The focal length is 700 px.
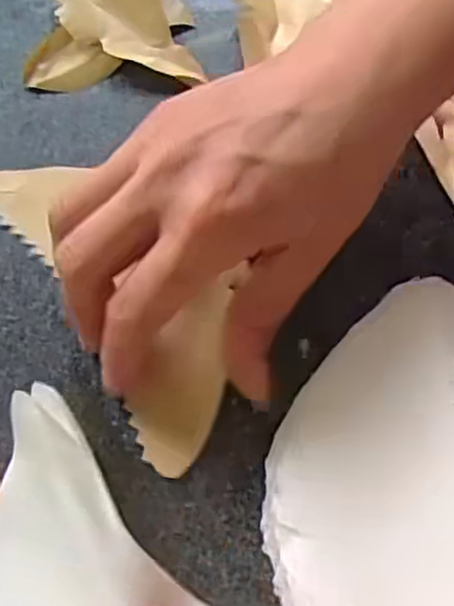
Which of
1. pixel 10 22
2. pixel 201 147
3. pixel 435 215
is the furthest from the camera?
pixel 10 22

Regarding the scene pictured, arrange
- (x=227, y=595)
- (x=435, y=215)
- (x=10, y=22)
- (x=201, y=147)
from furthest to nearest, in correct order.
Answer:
(x=10, y=22)
(x=435, y=215)
(x=227, y=595)
(x=201, y=147)

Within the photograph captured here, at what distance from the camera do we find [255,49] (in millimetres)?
334

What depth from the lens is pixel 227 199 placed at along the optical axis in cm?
22.0

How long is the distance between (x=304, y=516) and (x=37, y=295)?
138 millimetres

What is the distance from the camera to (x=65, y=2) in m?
0.331

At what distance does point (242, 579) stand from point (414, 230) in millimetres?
157

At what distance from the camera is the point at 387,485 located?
0.818 feet

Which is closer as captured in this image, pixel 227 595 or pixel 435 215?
pixel 227 595

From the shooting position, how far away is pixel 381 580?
0.238 m

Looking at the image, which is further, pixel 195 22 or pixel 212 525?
pixel 195 22

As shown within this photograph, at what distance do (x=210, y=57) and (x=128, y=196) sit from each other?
13.9cm

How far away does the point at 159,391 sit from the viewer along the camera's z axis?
273 mm

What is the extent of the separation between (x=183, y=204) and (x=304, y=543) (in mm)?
121

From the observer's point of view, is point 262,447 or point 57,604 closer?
point 57,604

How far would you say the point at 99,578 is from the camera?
0.799 feet

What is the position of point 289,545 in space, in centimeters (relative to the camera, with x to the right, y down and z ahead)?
(2.1, 8.2, 24.2)

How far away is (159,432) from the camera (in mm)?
267

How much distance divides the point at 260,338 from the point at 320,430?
0.129 feet

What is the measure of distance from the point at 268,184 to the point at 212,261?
0.031 meters

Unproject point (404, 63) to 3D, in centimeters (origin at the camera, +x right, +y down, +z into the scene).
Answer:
(6.0, -8.2, 23.9)

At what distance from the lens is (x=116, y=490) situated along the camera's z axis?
0.859ft

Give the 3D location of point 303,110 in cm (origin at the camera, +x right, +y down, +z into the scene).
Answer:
(2.5, -6.4, 23.0)
